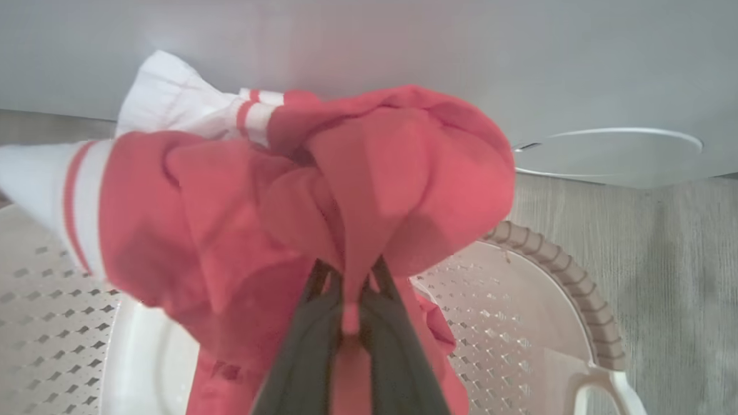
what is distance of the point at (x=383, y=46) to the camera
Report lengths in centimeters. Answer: 16.8
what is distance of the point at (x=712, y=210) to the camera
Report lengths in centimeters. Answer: 41.6
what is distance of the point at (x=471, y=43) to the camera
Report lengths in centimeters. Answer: 16.0
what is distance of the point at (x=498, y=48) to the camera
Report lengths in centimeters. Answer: 16.2
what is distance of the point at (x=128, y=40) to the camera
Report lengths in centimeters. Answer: 17.2
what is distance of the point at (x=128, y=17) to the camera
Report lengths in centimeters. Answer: 15.3
